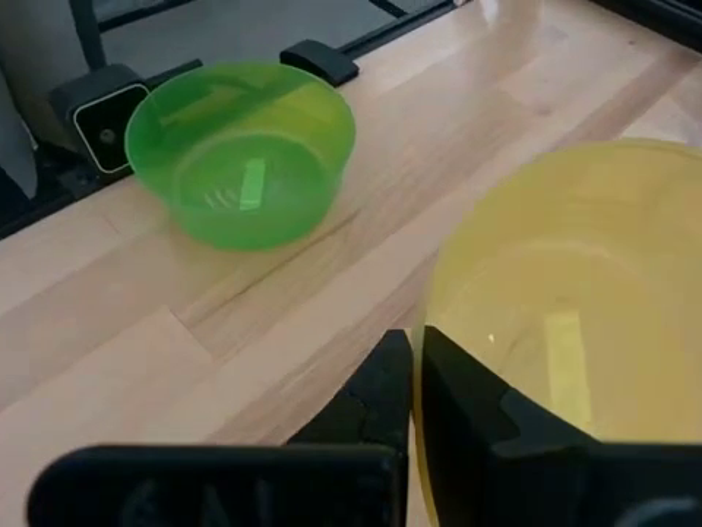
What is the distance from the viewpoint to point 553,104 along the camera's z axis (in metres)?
0.35

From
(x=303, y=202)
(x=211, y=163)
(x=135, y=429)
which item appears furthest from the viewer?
(x=211, y=163)

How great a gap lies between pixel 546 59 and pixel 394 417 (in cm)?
40.7

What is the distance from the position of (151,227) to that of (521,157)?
0.778 feet

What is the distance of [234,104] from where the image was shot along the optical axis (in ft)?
0.97

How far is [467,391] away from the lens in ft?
0.24

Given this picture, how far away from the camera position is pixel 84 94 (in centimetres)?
24.8

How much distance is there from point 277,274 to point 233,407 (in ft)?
0.24

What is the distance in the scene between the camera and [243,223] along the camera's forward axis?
246 millimetres

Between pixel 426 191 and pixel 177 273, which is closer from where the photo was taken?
pixel 177 273

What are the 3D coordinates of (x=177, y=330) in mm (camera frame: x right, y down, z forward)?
(-84, 32, 231)

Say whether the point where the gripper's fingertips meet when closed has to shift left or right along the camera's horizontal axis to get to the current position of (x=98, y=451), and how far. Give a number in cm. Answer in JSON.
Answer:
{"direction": "left", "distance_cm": 3.1}

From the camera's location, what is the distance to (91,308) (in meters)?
0.24

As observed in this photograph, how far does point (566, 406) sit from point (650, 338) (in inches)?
1.29

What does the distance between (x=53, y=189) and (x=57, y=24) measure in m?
0.36

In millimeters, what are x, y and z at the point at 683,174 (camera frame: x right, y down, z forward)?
(90, -24, 125)

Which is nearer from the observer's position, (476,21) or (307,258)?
(307,258)

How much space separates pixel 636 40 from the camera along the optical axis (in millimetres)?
414

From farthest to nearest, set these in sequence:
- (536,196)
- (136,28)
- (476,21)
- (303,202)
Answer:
1. (136,28)
2. (476,21)
3. (303,202)
4. (536,196)

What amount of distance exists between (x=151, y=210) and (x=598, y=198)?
234 millimetres

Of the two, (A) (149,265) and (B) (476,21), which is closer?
(A) (149,265)

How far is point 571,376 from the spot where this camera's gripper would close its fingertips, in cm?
6.6

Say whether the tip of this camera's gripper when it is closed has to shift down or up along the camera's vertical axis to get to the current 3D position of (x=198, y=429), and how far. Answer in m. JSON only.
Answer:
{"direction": "down", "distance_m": 0.052}

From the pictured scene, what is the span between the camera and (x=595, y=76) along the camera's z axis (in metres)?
0.38

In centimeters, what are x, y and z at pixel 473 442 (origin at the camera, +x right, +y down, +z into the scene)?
(1.6, 2.4, 6.2)

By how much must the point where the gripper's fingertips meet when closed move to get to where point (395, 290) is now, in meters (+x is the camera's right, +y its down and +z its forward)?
(0.011, -0.005, 0.141)

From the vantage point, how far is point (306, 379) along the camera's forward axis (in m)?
0.22
